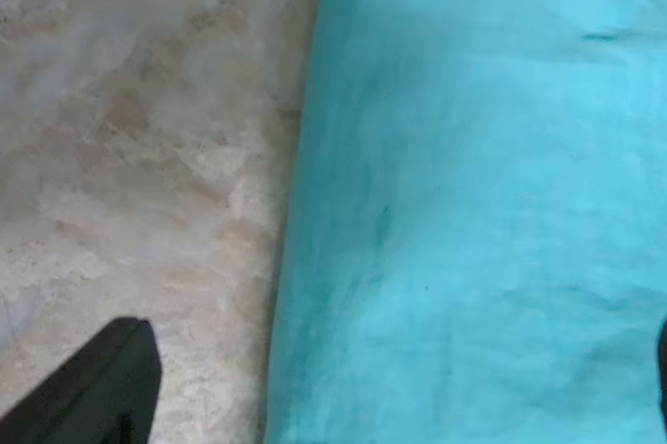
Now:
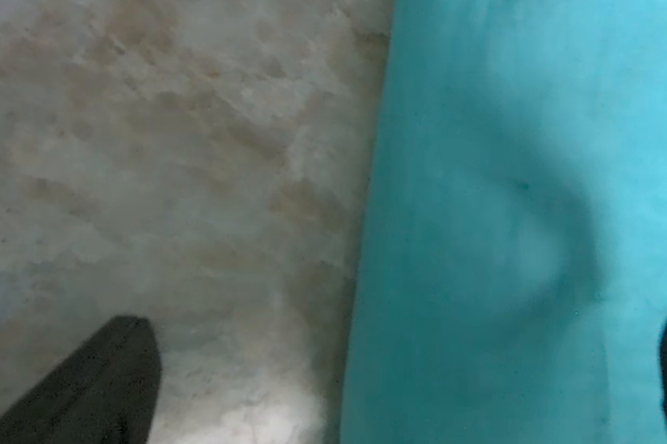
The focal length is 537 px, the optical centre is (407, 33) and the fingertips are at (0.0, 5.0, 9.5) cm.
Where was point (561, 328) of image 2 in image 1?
[417, 314]
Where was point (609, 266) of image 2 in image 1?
[453, 265]
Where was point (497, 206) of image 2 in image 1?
[368, 229]
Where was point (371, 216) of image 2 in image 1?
[288, 243]
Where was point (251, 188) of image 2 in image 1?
[204, 224]
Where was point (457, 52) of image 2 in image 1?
[341, 122]
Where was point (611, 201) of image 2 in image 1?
[453, 219]
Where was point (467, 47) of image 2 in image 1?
[347, 118]
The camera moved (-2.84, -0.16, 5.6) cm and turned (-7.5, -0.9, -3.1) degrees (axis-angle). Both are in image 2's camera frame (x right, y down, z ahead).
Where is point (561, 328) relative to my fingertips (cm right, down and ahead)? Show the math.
In image 1: (417, 314)
Lens distortion: small
With the camera's turn undone = (417, 314) rotated by (7.5, 0.9, 3.1) degrees = (412, 230)
Disparity in x = 412 − 561 = -149 px
Pixels from centre = 412 − 407 = 5 px
Depth = (focal length × move right − pixels from centre × move ahead) / disparity = (537 × (-2.84) − 5 × 5.6) / (-149) = (-1525.08 − 28) / (-149) = -1553.08 / (-149) = 10.4 cm
Right of the camera ≈ 3.0 cm
Down from the camera ≈ 5.3 cm
From the fingertips = (right, down, depth) − fingertips = (3.0, 5.3, 10.4) − (0.0, 5.0, 9.5) = (3.0, 0.3, 0.9) cm
Would the fingertips close on that exact spot? maybe
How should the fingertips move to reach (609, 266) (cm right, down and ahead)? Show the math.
In image 1: (453, 265)
Lens distortion: small
With the camera's turn undone = (453, 265) rotated by (7.5, 0.9, 3.1) degrees = (449, 188)
Disparity in x = 449 − 609 = -160 px
Pixels from centre = 449 − 407 = 42 px
Depth = (focal length × move right − pixels from centre × move ahead) / disparity = (537 × (-2.84) − 42 × 5.6) / (-160) = (-1525.08 − 235.2) / (-160) = -1760.28 / (-160) = 11.0 cm
Right of the camera ≈ 4.2 cm
Down from the camera ≈ 4.5 cm
From the fingertips = (right, down, depth) − fingertips = (4.2, 4.5, 11.0) − (0.0, 5.0, 9.5) = (4.2, -0.5, 1.5) cm
Would the fingertips close on that exact spot? no
